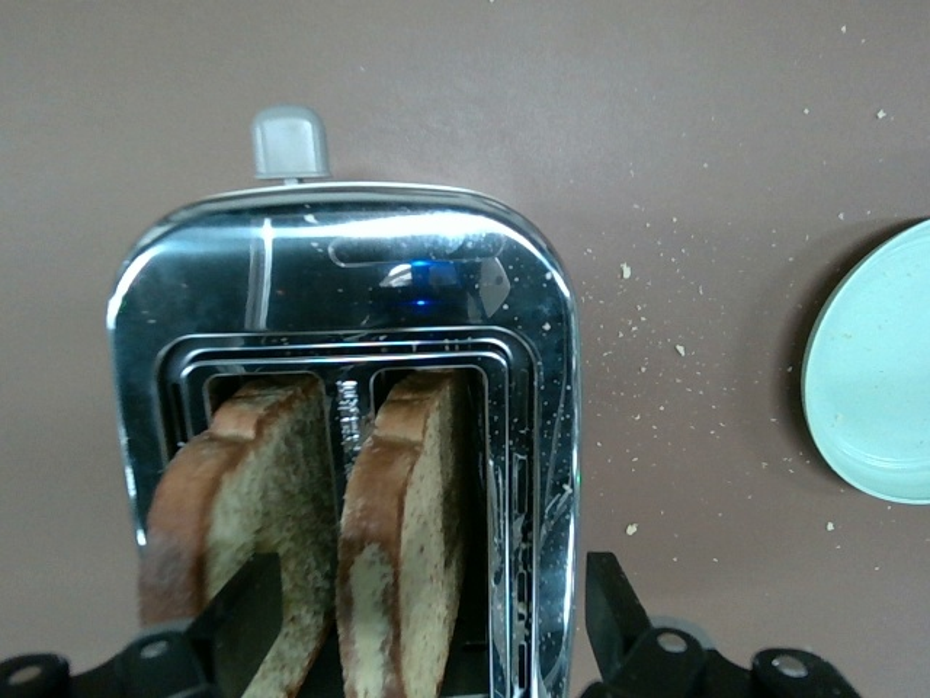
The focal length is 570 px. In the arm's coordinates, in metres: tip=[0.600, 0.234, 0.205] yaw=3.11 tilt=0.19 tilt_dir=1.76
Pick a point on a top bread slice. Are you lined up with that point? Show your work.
Top bread slice: at (247, 490)
Where the gripper would land: (434, 557)
Offset right in the picture ≈ -0.053 m
Offset up in the picture ≈ 0.024 m
Picture right, in the arm's axes = (cos(yaw), sin(yaw)) = (cos(3.11), sin(3.11)) = (-1.000, 0.032)
Picture up, in the arm's axes = (-sin(yaw), cos(yaw)) = (-0.032, -1.000)
Move = offset right × picture right + offset up × picture up = -0.053 × (-1.000, 0.032) + 0.024 × (-0.032, -1.000) = (0.052, -0.026) m
Target = tip + move = (0.600, 0.234) + (0.052, -0.026) = (0.652, 0.208) m
Length of the move = √(0.052² + (-0.026)²) = 0.058 m
Lined up (within 0.02 m)? 0.058 ≥ 0.02, so no
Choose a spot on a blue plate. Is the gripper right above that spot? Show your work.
Blue plate: at (866, 362)
Where the gripper would land: (434, 557)
Offset right in the picture ≈ 0.287 m
Offset up in the picture ≈ -0.007 m, after correcting for the viewing angle (in raw pixels, the point is above the landing spot)
Picture right, in the arm's axes = (cos(yaw), sin(yaw)) = (cos(3.11), sin(3.11)) = (-1.000, 0.032)
Picture up, in the arm's axes = (-sin(yaw), cos(yaw)) = (-0.032, -1.000)
Move = offset right × picture right + offset up × picture up = 0.287 × (-1.000, 0.032) + (-0.007) × (-0.032, -1.000) = (-0.287, 0.016) m
Target = tip + move = (0.600, 0.234) + (-0.287, 0.016) = (0.313, 0.250) m
Length of the move = √((-0.287)² + 0.016²) = 0.287 m
Lined up (within 0.02 m)? 0.287 ≥ 0.02, so no
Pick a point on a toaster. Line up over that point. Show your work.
Toaster: at (356, 284)
Where the gripper would land: (434, 557)
Offset right in the picture ≈ -0.021 m
Offset up in the picture ≈ 0.079 m
Picture right, in the arm's axes = (cos(yaw), sin(yaw)) = (cos(3.11), sin(3.11)) = (-1.000, 0.032)
Picture up, in the arm's axes = (-sin(yaw), cos(yaw)) = (-0.032, -1.000)
Move = offset right × picture right + offset up × picture up = -0.021 × (-1.000, 0.032) + 0.079 × (-0.032, -1.000) = (0.018, -0.080) m
Target = tip + move = (0.600, 0.234) + (0.018, -0.080) = (0.618, 0.154) m
Length of the move = √(0.018² + (-0.080)²) = 0.082 m
Lined up before moving (within 0.02 m)? 0.082 ≥ 0.02, so no
